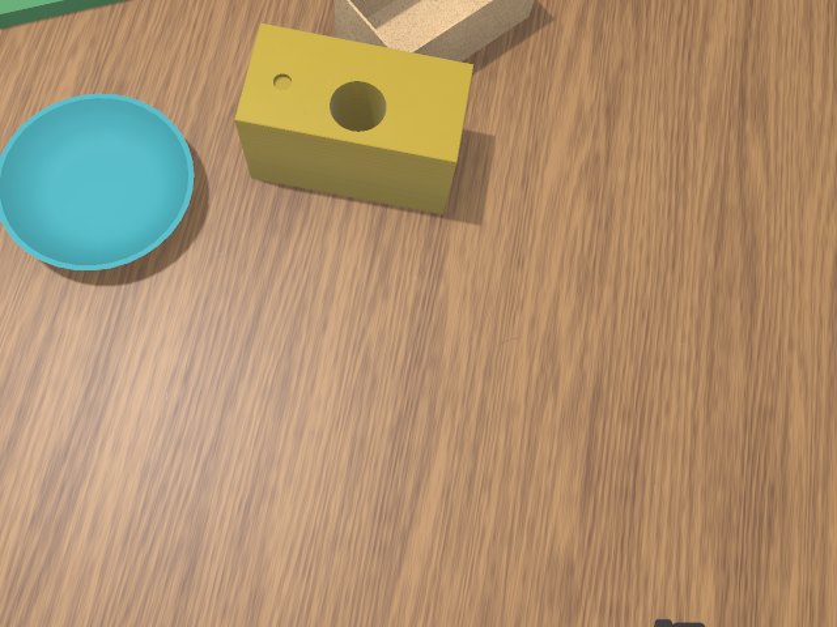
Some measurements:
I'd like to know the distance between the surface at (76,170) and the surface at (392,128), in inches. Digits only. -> 7.5
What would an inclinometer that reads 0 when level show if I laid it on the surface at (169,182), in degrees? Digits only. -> 32
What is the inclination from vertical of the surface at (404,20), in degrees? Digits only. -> 90
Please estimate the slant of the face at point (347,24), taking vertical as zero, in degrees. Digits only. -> 0
